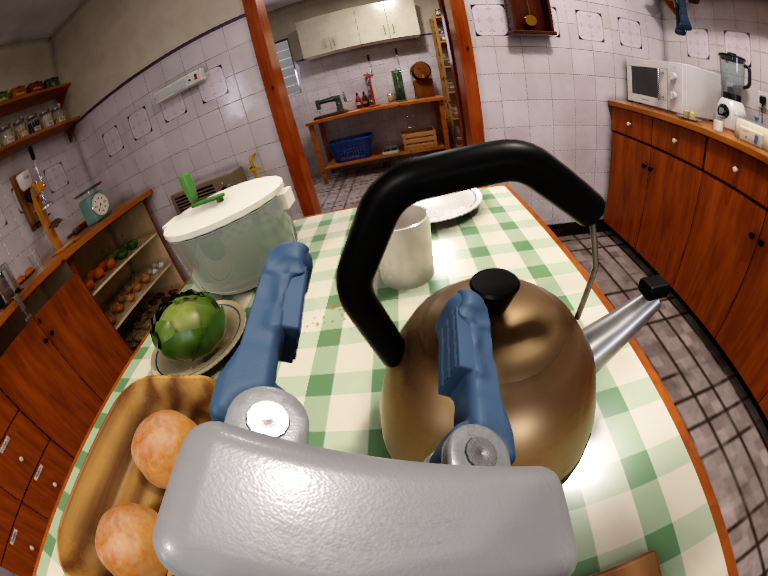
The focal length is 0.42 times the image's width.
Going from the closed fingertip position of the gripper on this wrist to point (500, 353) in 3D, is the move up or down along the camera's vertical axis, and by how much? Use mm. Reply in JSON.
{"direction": "down", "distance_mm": 34}

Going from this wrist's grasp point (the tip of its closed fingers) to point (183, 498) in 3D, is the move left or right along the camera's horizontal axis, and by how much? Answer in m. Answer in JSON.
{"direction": "left", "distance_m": 0.025}

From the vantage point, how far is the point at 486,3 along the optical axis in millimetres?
1085

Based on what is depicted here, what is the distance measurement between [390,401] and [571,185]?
6.67 inches

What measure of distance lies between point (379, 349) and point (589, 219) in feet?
0.469

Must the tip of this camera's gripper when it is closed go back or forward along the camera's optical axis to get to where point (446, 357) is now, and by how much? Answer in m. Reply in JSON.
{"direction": "back", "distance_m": 0.019}

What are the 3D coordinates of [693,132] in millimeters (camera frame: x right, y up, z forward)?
(1293, 650, 774)

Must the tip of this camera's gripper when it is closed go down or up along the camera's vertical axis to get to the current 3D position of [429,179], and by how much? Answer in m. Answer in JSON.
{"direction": "up", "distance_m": 0.048}

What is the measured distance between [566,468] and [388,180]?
213mm

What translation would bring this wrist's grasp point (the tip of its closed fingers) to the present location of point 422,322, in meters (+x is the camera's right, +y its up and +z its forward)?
(0.027, -0.021, 0.082)

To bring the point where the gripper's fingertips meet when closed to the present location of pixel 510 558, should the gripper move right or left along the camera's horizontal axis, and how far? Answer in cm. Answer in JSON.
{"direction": "right", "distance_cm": 2.2}

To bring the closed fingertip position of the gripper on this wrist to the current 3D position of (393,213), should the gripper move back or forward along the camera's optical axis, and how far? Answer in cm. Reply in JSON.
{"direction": "forward", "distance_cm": 2.1}

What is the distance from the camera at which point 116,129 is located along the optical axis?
140.7 cm

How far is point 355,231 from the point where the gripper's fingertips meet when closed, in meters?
0.042

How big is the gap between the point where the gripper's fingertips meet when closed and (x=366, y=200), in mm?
46

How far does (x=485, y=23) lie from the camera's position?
1.153 metres

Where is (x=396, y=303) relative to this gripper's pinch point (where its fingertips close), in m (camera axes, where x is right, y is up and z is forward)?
(0.018, -0.019, 0.295)

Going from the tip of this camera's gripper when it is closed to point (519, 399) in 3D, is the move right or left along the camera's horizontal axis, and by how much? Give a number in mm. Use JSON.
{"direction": "right", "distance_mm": 73}

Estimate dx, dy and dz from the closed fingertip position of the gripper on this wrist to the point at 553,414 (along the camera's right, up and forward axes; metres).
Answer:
(0.097, -0.069, 0.029)

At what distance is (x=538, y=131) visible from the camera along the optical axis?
1476 mm
